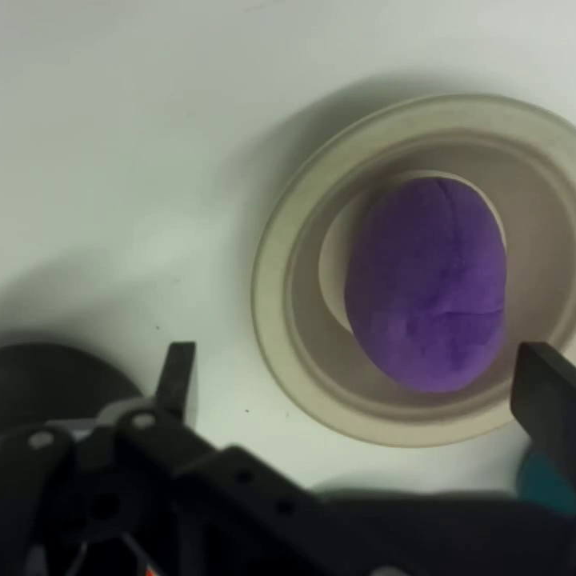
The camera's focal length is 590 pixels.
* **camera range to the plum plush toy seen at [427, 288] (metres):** 0.217
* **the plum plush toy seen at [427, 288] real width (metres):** 0.062
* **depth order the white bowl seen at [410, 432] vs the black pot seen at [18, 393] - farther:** white bowl
